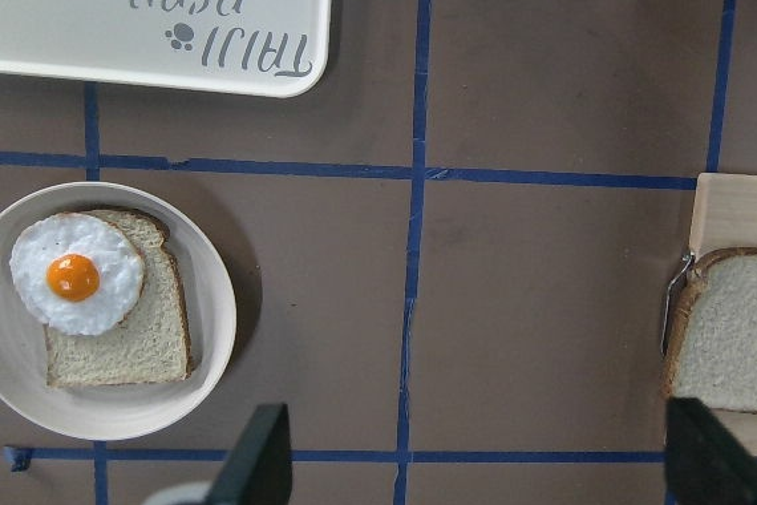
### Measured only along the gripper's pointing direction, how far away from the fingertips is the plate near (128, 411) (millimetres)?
308 mm

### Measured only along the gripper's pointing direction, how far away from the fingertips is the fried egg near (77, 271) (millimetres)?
278 mm

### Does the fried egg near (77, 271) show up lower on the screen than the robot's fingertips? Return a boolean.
False

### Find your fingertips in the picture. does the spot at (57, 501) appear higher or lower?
Lower

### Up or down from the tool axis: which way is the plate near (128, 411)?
Down

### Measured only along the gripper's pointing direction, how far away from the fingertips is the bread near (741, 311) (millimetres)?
322 mm

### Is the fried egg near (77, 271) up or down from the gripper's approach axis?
Down

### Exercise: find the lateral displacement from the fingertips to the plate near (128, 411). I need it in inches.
Left 9.7 in

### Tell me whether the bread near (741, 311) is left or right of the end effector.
Right

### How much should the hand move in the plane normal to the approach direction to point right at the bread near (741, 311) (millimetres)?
Right 236 mm and down 67 mm

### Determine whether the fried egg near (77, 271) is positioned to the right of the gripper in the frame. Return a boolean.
False

